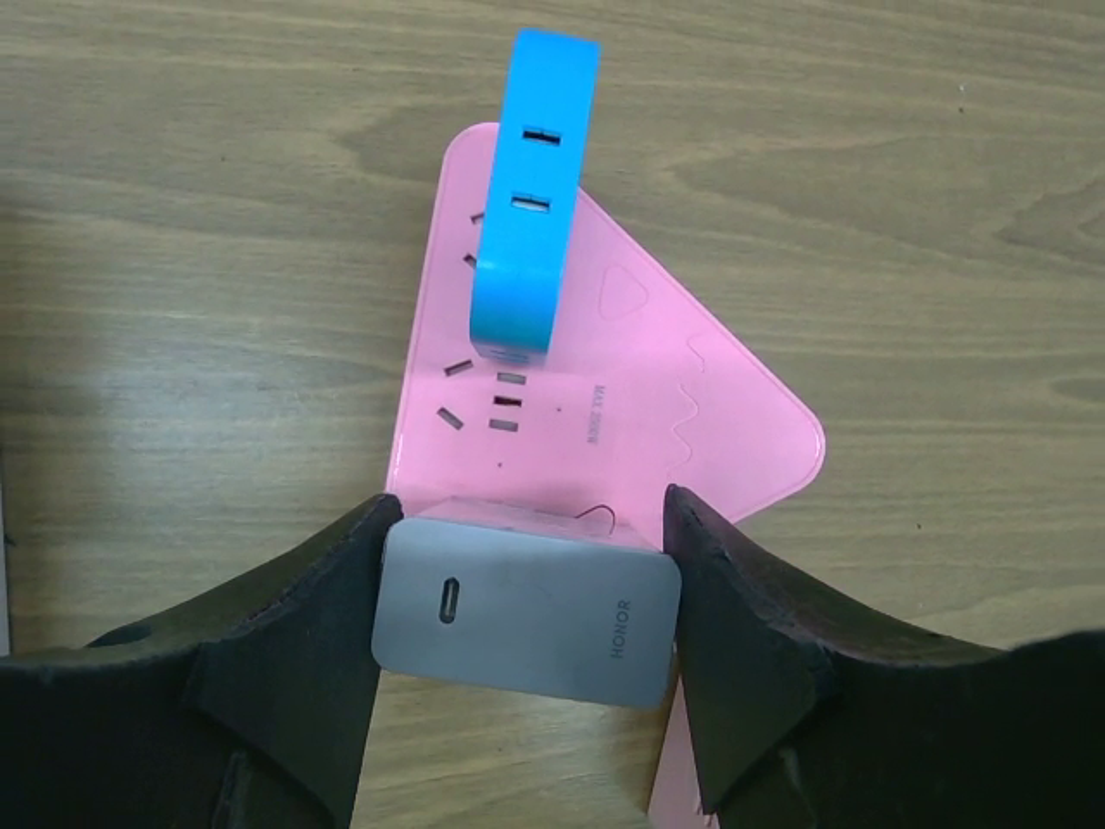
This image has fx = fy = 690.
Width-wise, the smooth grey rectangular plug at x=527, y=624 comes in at 2.8 centimetres.
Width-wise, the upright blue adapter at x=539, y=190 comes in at 1.6 centimetres.
